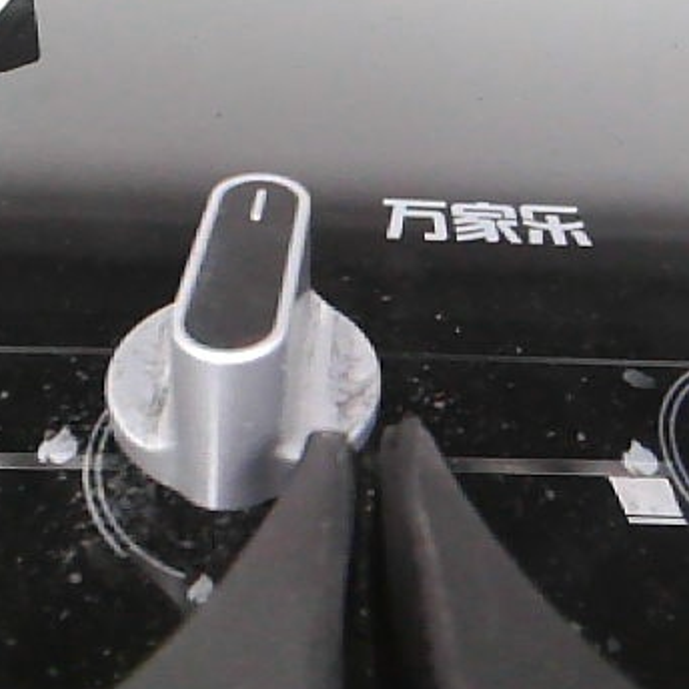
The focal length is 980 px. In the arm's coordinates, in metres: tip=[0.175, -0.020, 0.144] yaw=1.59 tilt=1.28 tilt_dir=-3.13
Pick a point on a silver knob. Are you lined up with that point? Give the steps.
Silver knob: pixel (241, 341)
Going straight down, the gripper lands at: (349, 683)
Error right in the image ~ -0.017 m
Error up in the image ~ 0.026 m
Image right, in the arm's axes = (cos(yaw), sin(yaw)) = (cos(1.59), sin(1.59)) = (-0.019, 1.000)
Image up, in the arm's axes = (-sin(yaw), cos(yaw)) = (-1.000, -0.019)
Move = error right * image right + error up * image up = -0.017 * (-0.019, 1.000) + 0.026 * (-1.000, -0.019) = (-0.026, -0.017) m
New position = tip + move = (0.175, -0.020) + (-0.026, -0.017) = (0.149, -0.037) m
Distance to move = sqrt((-0.026)**2 + (-0.017)**2) = 0.031 m
Lined up (within 0.02 m)? 0.031 >= 0.02, so no
